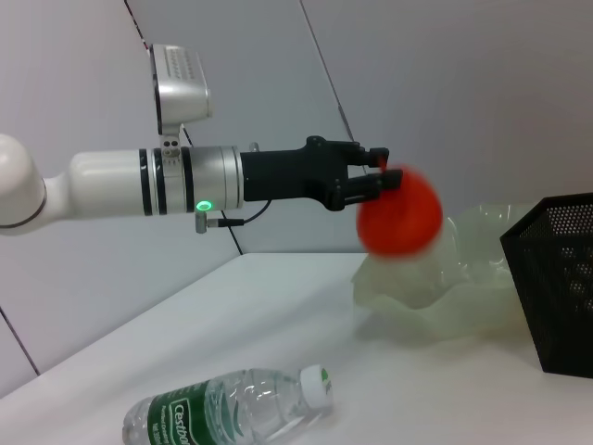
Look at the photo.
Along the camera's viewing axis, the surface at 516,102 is 0.55 m out.
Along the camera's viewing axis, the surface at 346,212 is 0.82 m out.
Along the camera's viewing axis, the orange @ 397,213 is 0.47 m out.
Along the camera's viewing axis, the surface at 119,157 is 0.44 m out.
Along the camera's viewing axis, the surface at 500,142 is 0.59 m out.
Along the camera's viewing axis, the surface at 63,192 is 0.43 m out.
